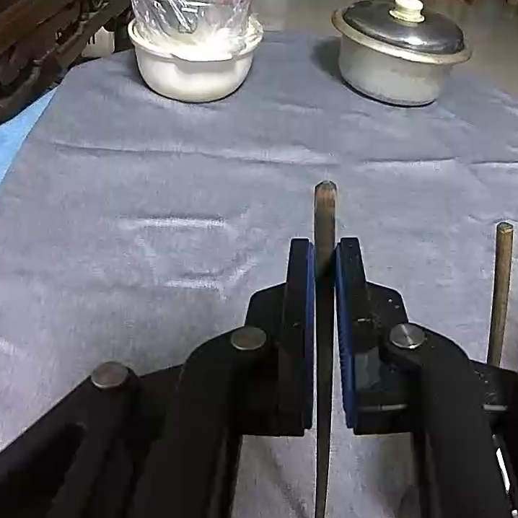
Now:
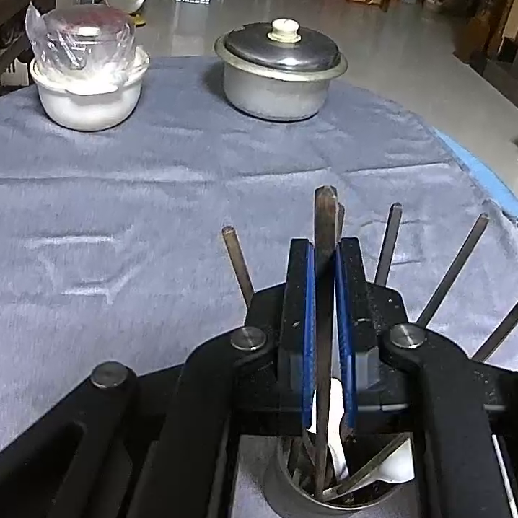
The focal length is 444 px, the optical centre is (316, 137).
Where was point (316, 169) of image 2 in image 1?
[444, 159]
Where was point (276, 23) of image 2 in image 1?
[400, 0]
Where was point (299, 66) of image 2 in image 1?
[425, 46]
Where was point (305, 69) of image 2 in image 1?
[431, 51]
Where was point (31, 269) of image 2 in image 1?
[126, 254]
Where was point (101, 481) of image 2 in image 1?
on the gripper
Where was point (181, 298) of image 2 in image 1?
hidden
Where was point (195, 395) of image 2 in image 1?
on the gripper
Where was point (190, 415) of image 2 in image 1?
on the gripper
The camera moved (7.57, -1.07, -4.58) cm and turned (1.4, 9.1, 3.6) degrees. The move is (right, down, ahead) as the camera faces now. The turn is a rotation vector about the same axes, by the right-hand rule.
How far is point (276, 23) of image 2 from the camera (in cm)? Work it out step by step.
In image 1: (400, 0)
Lens distortion: too large to triangulate
Depth ≈ 70.5 cm
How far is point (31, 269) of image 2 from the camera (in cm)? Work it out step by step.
In image 1: (126, 254)
Lens distortion: too large to triangulate
Depth ≈ 36.6 cm
